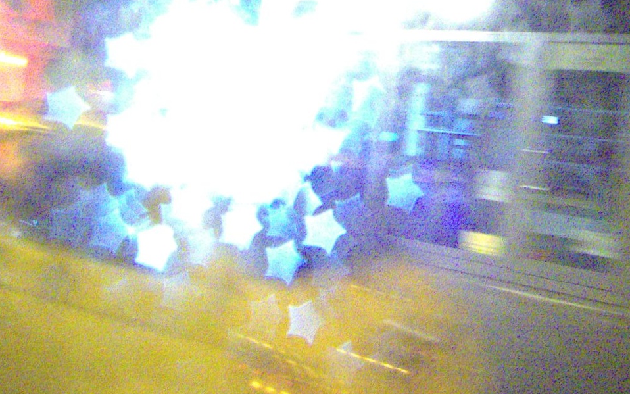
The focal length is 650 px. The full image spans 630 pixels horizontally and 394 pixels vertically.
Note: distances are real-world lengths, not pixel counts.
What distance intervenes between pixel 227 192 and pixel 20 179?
90 centimetres

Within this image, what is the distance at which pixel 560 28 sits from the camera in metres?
6.25

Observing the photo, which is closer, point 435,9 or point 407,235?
point 407,235

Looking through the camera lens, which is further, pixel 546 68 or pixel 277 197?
pixel 546 68

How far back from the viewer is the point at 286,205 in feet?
7.27

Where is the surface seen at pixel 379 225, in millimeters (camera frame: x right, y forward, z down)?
(267, 2717, 110)

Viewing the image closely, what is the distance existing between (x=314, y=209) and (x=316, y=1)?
5878 millimetres

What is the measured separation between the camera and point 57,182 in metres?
2.24

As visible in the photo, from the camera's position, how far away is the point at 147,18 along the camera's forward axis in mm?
9173

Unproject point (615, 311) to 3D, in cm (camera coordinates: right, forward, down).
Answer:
(278, 607, 101)

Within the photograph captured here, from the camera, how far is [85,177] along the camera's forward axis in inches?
85.5

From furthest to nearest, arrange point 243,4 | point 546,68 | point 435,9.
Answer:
point 243,4 → point 435,9 → point 546,68

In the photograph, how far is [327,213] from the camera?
91.9 inches

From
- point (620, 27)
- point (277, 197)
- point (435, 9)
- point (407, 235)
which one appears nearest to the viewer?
point (277, 197)

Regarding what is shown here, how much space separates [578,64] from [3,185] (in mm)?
5384

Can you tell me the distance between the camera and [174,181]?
2.06 metres

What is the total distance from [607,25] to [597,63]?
351 mm

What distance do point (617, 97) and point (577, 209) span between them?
3.76 metres

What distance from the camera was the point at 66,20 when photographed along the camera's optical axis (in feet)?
76.8

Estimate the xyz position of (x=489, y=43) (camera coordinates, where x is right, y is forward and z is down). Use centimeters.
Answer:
(181, 664, -154)

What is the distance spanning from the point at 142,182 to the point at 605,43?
5.32 m

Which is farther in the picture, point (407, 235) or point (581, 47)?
point (581, 47)

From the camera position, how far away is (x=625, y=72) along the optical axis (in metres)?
5.98
